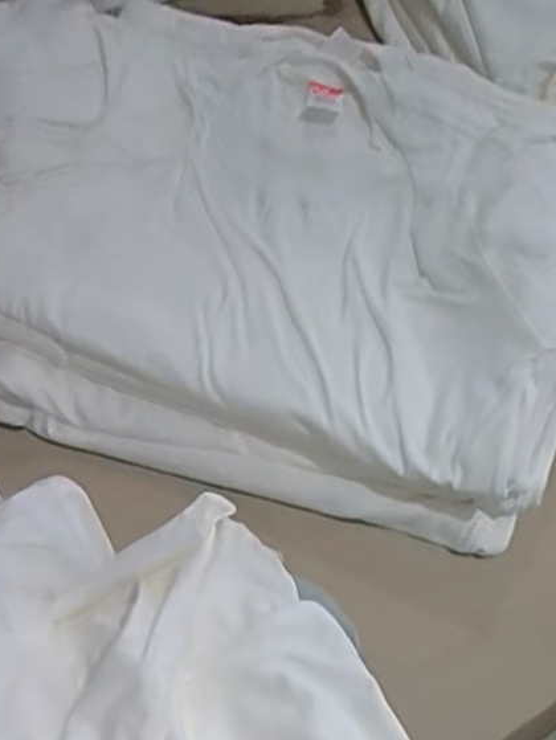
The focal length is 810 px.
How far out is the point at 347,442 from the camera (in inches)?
22.65

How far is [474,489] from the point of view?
0.55m

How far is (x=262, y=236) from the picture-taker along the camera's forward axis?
678mm

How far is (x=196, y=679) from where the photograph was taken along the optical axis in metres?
0.41

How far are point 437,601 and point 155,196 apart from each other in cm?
39.5

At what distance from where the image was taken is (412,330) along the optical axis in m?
0.61

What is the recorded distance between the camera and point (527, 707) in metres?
0.55

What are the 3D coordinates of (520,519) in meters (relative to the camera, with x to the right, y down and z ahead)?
(0.180, 0.112, 0.602)

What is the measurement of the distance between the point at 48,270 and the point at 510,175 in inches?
14.59

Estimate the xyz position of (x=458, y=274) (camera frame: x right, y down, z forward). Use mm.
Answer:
(136, -70, 626)

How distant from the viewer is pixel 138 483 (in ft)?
2.12

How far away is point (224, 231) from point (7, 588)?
348mm

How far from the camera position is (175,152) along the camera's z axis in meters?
0.71

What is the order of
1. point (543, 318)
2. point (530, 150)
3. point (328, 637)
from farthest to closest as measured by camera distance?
point (530, 150) → point (543, 318) → point (328, 637)

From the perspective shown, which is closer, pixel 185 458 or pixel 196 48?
pixel 185 458

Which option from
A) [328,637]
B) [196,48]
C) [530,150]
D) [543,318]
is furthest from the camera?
[196,48]

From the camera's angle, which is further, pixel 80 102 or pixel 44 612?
pixel 80 102

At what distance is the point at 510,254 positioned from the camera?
610mm

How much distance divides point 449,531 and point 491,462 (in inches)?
2.81

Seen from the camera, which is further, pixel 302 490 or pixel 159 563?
pixel 302 490

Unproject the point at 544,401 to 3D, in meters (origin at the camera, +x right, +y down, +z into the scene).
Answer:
(0.188, 0.024, 0.579)

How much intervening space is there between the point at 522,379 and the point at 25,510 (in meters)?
0.35

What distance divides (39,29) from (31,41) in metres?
0.02
